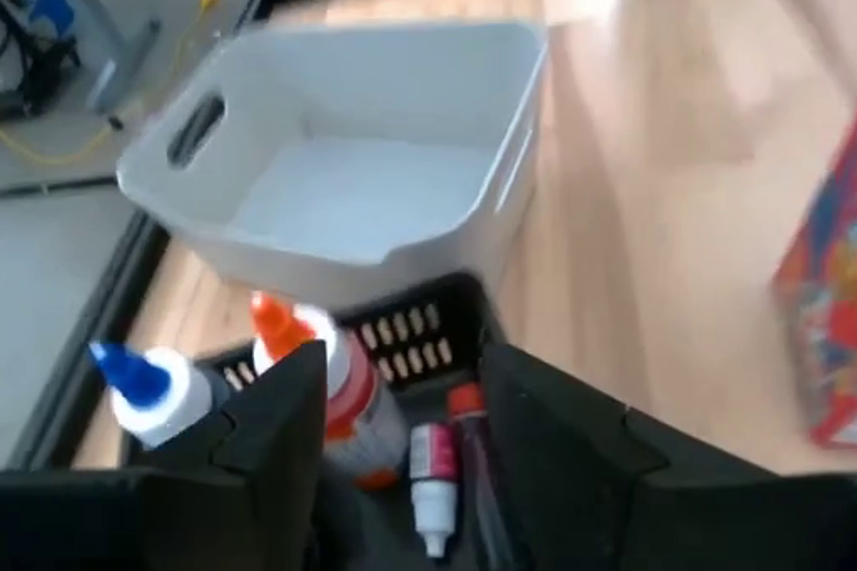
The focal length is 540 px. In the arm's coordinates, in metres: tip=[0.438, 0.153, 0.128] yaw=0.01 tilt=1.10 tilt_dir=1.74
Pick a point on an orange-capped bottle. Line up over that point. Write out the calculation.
Orange-capped bottle: pixel (360, 408)
Where the gripper would land: (492, 535)
Offset right in the picture ≈ -0.030 m
Offset up in the picture ≈ 0.026 m
Picture right, in the arm's axes = (cos(yaw), sin(yaw)) = (cos(0.01), sin(0.01)) = (1.000, 0.010)
Picture up, in the arm's axes = (-sin(yaw), cos(yaw)) = (-0.010, 1.000)
Move = offset right × picture right + offset up × picture up = -0.030 × (1.000, 0.010) + 0.026 × (-0.010, 1.000) = (-0.030, 0.026) m
Goal = tip + move = (0.438, 0.153) + (-0.030, 0.026) = (0.408, 0.179) m
Distance to move = √((-0.030)² + 0.026²) = 0.040 m
Lined up already (within 0.02 m)? 0.040 ≥ 0.02, so no
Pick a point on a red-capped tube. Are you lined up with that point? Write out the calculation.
Red-capped tube: pixel (438, 461)
Where the gripper would land: (492, 535)
Offset right in the picture ≈ -0.015 m
Offset up in the picture ≈ 0.025 m
Picture right, in the arm's axes = (cos(yaw), sin(yaw)) = (cos(0.01), sin(0.01)) = (1.000, 0.010)
Picture up, in the arm's axes = (-sin(yaw), cos(yaw)) = (-0.010, 1.000)
Move = offset right × picture right + offset up × picture up = -0.015 × (1.000, 0.010) + 0.025 × (-0.010, 1.000) = (-0.015, 0.025) m
Goal = tip + move = (0.438, 0.153) + (-0.015, 0.025) = (0.423, 0.178) m
Distance to move = √((-0.015)² + 0.025²) = 0.029 m
Lined up (within 0.02 m)? 0.029 ≥ 0.02, so no
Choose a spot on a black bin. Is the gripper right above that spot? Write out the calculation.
Black bin: pixel (403, 331)
Where the gripper would land: (492, 535)
Offset right in the picture ≈ -0.020 m
Offset up in the picture ≈ 0.074 m
Picture right, in the arm's axes = (cos(yaw), sin(yaw)) = (cos(0.01), sin(0.01)) = (1.000, 0.010)
Picture up, in the arm's axes = (-sin(yaw), cos(yaw)) = (-0.010, 1.000)
Move = offset right × picture right + offset up × picture up = -0.020 × (1.000, 0.010) + 0.074 × (-0.010, 1.000) = (-0.021, 0.074) m
Goal = tip + move = (0.438, 0.153) + (-0.021, 0.074) = (0.417, 0.227) m
Distance to move = √((-0.021)² + 0.074²) = 0.077 m
Lined up (within 0.02 m)? 0.077 ≥ 0.02, so no
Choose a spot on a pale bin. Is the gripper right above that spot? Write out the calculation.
Pale bin: pixel (354, 221)
Where the gripper would land: (492, 535)
Offset right in the picture ≈ -0.050 m
Offset up in the picture ≈ 0.180 m
Picture right, in the arm's axes = (cos(yaw), sin(yaw)) = (cos(0.01), sin(0.01)) = (1.000, 0.010)
Picture up, in the arm's axes = (-sin(yaw), cos(yaw)) = (-0.010, 1.000)
Move = offset right × picture right + offset up × picture up = -0.050 × (1.000, 0.010) + 0.180 × (-0.010, 1.000) = (-0.052, 0.179) m
Goal = tip + move = (0.438, 0.153) + (-0.052, 0.179) = (0.386, 0.332) m
Distance to move = √((-0.052)² + 0.179²) = 0.186 m
Lined up (within 0.02 m)? 0.186 ≥ 0.02, so no
